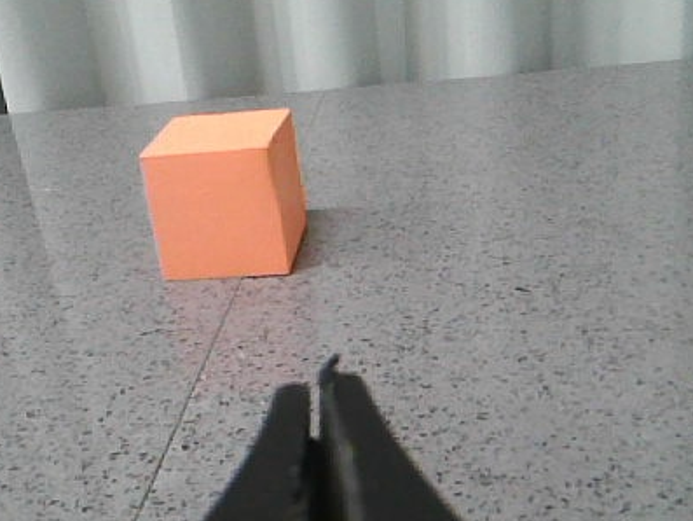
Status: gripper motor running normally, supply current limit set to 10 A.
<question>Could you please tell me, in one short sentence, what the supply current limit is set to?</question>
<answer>The supply current limit is set to 10 A.</answer>
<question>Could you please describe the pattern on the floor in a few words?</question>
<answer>Grey with dark speckles</answer>
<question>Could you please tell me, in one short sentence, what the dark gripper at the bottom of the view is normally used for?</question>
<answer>It is normally used for grasping and holding objects.</answer>
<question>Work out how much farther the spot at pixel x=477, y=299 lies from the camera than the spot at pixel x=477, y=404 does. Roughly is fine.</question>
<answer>Around 0.06 m.</answer>
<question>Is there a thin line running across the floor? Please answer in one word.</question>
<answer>Yes</answer>
